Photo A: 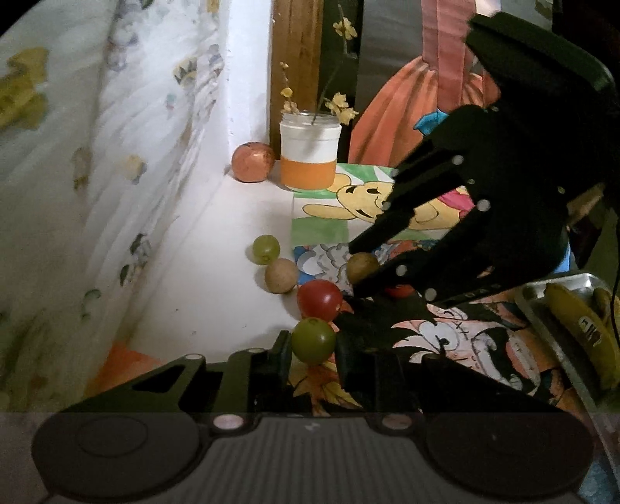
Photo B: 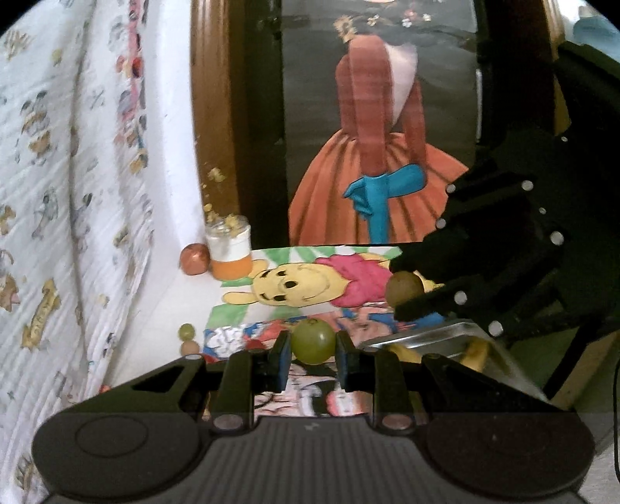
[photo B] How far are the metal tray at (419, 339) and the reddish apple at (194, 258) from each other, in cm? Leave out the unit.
42.3
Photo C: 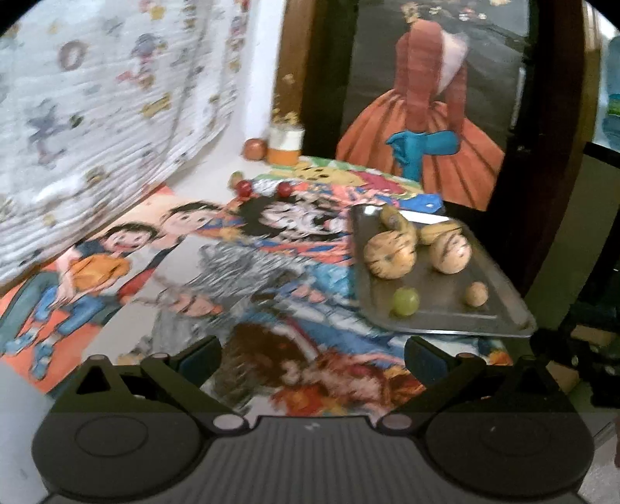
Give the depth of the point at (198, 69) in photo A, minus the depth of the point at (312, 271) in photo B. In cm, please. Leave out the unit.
-36.0
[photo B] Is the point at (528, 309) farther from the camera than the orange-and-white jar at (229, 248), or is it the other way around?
orange-and-white jar at (229, 248)
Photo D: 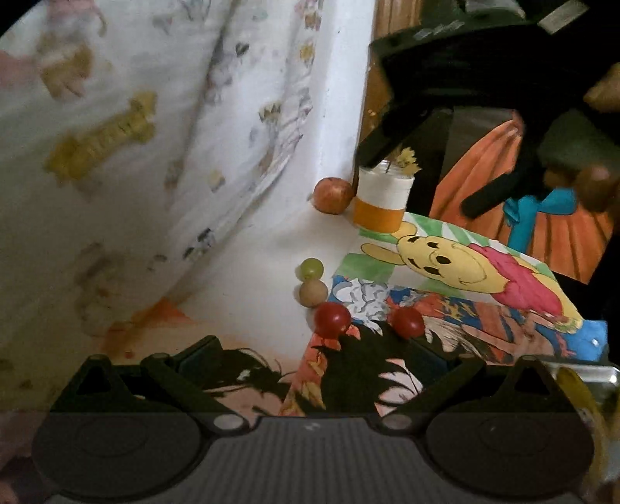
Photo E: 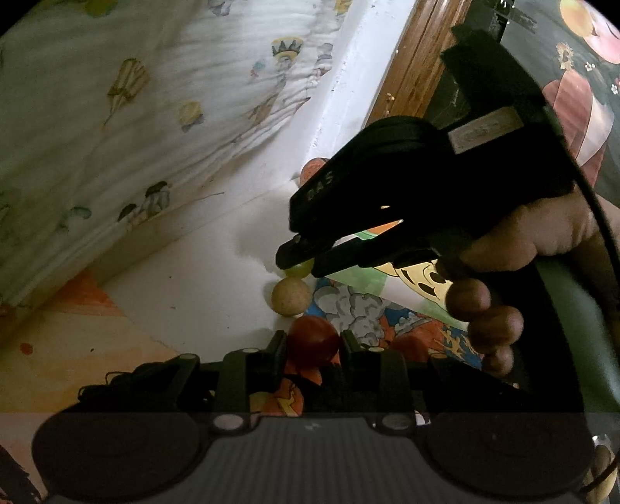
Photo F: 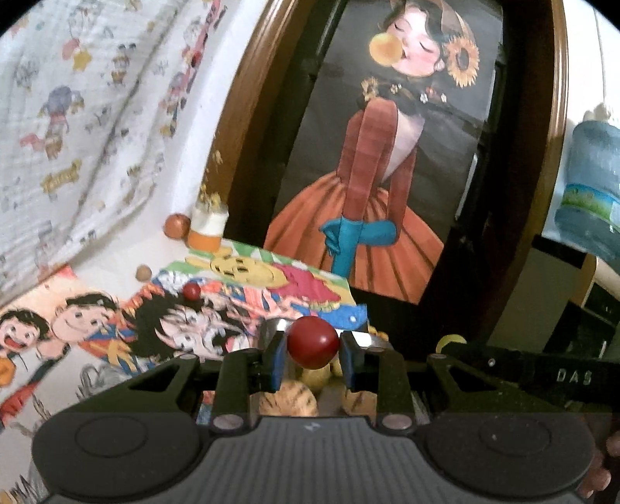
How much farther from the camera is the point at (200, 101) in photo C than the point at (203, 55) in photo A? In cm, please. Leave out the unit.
23.6
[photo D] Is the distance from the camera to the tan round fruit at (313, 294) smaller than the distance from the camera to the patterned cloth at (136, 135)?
No
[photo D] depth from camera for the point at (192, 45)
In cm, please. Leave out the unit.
12.4
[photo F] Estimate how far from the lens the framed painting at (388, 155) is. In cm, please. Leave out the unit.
84.1
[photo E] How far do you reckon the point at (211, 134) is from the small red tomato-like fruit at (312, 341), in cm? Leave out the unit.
13.4
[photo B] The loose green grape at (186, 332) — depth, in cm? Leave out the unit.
37.4
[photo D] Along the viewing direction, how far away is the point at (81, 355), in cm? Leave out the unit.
12.4
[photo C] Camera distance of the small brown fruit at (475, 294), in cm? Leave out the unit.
26.6
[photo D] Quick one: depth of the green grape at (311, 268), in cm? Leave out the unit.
29.4
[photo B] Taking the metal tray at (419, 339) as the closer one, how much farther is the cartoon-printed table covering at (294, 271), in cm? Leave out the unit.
18.6
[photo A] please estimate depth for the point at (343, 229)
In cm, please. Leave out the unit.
30.8
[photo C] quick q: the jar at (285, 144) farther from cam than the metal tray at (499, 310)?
Yes
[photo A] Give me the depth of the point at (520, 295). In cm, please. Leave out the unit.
22.0
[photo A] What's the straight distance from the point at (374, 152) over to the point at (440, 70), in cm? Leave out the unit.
28.4
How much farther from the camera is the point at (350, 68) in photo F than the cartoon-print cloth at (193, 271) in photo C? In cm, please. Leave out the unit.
48.1
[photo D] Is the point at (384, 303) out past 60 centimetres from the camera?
No
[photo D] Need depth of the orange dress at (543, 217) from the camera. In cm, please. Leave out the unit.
56.4
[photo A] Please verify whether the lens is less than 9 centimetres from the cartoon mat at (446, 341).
No
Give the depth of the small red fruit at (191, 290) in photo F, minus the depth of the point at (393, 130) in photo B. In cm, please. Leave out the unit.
-30.8
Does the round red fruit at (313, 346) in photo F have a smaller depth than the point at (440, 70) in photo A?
Yes
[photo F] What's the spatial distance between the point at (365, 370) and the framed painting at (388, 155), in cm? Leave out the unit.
86.9
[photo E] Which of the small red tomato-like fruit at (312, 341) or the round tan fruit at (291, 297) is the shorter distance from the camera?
small red tomato-like fruit
